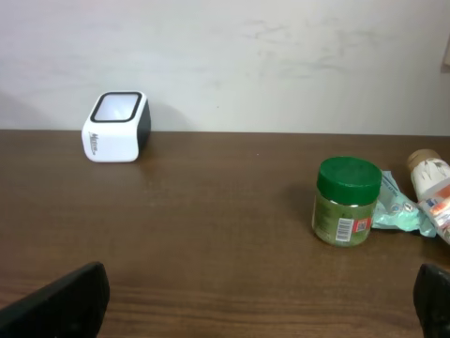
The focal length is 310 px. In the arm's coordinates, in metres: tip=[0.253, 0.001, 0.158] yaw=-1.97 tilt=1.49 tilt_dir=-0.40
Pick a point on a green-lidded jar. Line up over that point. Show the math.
Green-lidded jar: at (349, 179)
Where the gripper would land: below the picture
Offset right in the picture ≈ 0.093 m
Offset up in the picture ≈ 0.202 m
Picture right, in the arm's axes = (cos(yaw), sin(yaw)) = (cos(-1.97), sin(-1.97)) = (-0.389, -0.921)
Picture up, in the arm's axes = (-sin(yaw), cos(yaw)) = (0.921, -0.389)
Move = offset right * picture right + offset up * picture up = 0.093 * (-0.389, -0.921) + 0.202 * (0.921, -0.389) = (0.150, -0.164) m
Target = tip + move = (0.253, 0.001) + (0.150, -0.164) = (0.403, -0.163) m
Length of the move = sqrt(0.150^2 + (-0.164)^2) = 0.222 m
Lined up before moving (within 0.02 m)? 0.222 >= 0.02, so no
